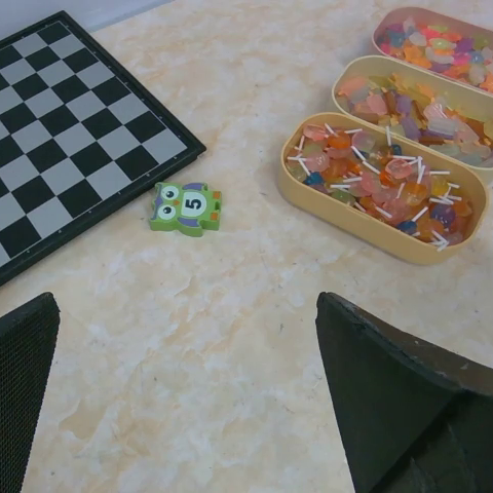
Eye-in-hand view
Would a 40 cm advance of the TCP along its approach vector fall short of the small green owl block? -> No
